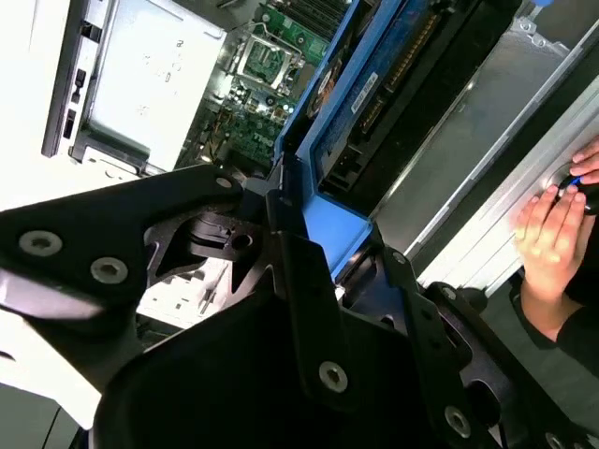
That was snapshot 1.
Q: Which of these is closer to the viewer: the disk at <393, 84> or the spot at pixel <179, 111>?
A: disk at <393, 84>
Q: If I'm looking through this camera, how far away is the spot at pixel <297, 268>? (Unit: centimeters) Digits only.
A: 8.7
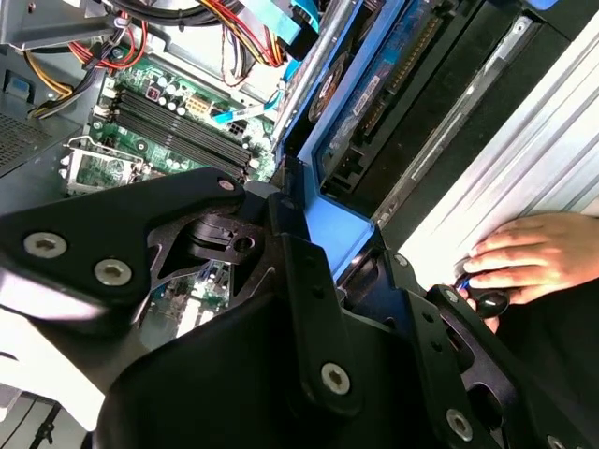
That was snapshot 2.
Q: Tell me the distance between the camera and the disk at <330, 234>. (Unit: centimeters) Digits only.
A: 13.5
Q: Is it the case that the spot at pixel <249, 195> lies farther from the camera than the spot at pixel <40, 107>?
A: No.
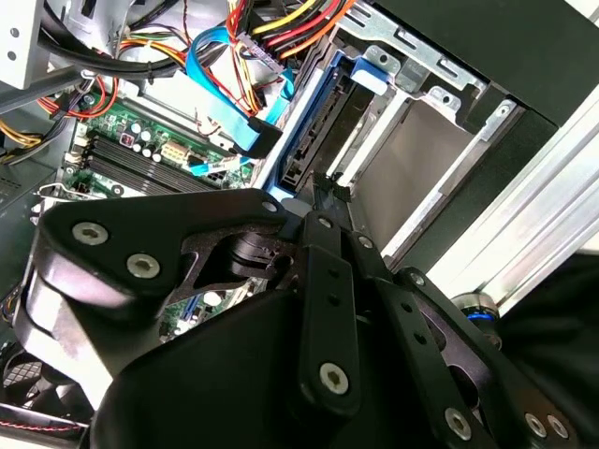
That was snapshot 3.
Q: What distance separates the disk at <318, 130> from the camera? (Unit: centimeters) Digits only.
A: 18.7
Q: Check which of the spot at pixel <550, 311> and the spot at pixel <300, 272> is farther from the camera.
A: spot at pixel <550, 311>
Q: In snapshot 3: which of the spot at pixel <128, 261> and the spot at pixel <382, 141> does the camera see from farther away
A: spot at pixel <382, 141>
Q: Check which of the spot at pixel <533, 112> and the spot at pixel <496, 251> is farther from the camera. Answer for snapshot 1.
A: spot at pixel <496, 251>
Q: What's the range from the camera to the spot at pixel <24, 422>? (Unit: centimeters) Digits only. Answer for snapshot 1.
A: 104.5
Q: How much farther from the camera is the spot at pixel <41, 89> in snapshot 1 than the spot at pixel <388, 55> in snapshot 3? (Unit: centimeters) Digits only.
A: 11.5
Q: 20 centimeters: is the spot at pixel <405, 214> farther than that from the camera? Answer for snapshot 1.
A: Yes.
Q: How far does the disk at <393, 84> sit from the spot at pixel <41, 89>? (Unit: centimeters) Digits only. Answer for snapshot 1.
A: 28.1
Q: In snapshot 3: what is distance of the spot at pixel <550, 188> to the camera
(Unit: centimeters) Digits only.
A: 37.3
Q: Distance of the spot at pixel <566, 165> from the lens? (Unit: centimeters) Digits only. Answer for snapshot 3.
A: 36.0
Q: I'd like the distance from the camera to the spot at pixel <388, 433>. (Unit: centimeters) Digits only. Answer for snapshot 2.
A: 6.7
